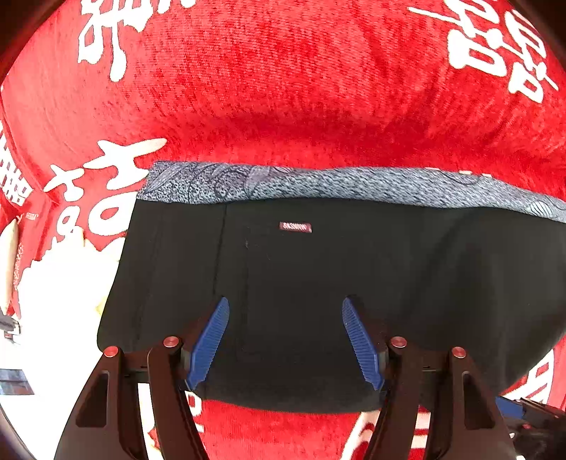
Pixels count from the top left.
<question>please estimate depth for the plush red blanket at (283, 88)
Report lengths in cm. Leave out the unit.</question>
<answer>15.1</answer>
<question>Estimate the camera's range to the spot at (453, 344). Report lengths in cm. Leave out the unit.</question>
<answer>11.1</answer>
<question>Find the distance between the spot at (136, 210) and the camera. Report lengths in cm. Leave out the unit.</question>
<answer>17.1</answer>
<question>What's the length of the vector from the plush red blanket at (283, 88) to the spot at (242, 353)? Report lengths in cm. Leave out the unit.</question>
<answer>20.4</answer>
<question>What is the depth value of the spot at (443, 244)? Report lengths in cm. Leave out the unit.</question>
<answer>13.8</answer>
<question>please estimate depth for the spot at (357, 271)
Report lengths in cm. Leave out the unit.</question>
<answer>14.1</answer>
<question>Camera-to-spot at (392, 228) range? Report lengths in cm. Leave out the unit.</question>
<answer>14.8</answer>
